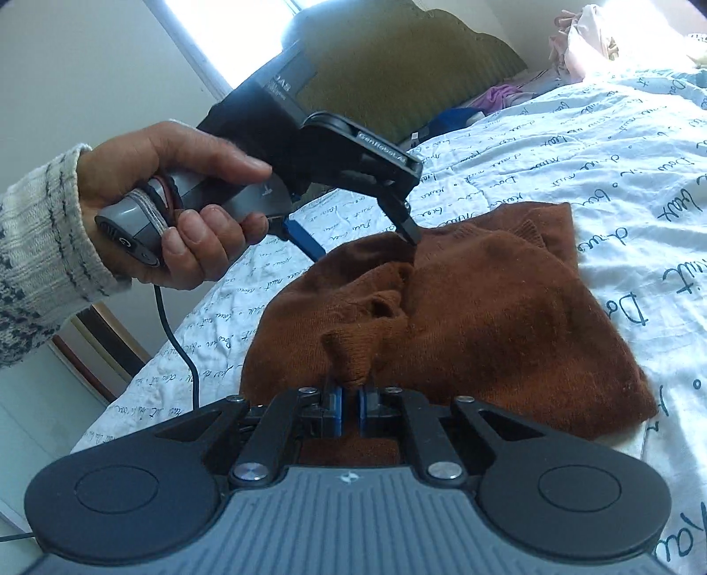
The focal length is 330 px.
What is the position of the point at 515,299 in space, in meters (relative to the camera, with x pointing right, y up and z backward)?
(0.088, -0.003, -0.158)

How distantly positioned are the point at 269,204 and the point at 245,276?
1.523ft

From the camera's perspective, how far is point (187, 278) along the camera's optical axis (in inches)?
6.21

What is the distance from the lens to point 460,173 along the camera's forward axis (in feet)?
1.508

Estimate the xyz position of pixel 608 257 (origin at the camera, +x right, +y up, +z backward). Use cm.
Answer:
(17.0, 2.4, -16.6)

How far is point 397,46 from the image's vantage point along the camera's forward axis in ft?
4.031

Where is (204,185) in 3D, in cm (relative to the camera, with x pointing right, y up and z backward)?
(-7.6, 5.8, -15.8)

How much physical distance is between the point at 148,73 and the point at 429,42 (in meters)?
1.319

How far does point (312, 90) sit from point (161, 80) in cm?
62.1

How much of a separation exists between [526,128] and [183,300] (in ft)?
3.998

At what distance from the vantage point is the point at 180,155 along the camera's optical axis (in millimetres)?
141

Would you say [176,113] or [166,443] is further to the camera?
[176,113]

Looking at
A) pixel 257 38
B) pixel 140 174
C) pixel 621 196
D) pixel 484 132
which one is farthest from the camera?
pixel 257 38

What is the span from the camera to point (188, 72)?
98.7cm

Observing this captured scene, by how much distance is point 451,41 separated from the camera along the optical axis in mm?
1326

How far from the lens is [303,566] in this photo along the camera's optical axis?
0.034 metres

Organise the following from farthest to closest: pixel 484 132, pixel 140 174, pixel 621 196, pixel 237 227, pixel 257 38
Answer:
pixel 257 38 > pixel 484 132 > pixel 621 196 > pixel 237 227 > pixel 140 174

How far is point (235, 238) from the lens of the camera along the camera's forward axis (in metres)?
0.168

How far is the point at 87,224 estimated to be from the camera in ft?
0.405

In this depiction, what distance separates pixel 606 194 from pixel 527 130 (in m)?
0.299

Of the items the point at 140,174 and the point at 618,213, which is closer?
the point at 140,174

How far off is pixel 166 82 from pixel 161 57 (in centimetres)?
13.7

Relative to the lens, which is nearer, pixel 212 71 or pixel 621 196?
pixel 621 196
